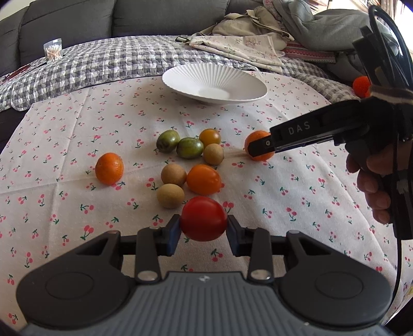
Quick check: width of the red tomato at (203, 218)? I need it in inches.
1.3 inches

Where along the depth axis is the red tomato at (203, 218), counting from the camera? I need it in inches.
5.1 inches

